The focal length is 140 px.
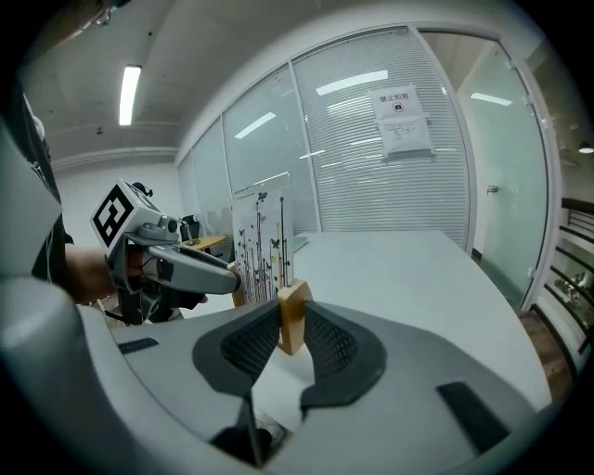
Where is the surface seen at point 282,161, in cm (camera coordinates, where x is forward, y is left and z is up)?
(117.0, 11.0, 64.2)

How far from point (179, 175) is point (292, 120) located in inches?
125.45

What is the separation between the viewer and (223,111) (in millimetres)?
1392

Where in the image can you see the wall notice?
(404,120)

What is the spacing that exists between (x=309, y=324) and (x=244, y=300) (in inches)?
3.34

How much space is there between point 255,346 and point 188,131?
11.533ft

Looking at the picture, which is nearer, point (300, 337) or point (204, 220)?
point (300, 337)

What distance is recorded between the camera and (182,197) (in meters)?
2.742

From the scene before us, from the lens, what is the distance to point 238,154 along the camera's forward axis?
4.705 feet

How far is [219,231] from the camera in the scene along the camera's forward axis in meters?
2.050

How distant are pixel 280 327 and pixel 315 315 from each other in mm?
39

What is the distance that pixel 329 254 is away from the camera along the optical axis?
0.653 meters

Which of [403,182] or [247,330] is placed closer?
[247,330]

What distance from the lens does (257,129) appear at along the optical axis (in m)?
1.207

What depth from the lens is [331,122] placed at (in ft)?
2.823

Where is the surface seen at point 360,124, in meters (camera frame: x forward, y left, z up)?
(0.766, -0.451, 0.748)

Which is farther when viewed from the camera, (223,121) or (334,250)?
(223,121)

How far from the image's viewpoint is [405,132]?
629 millimetres
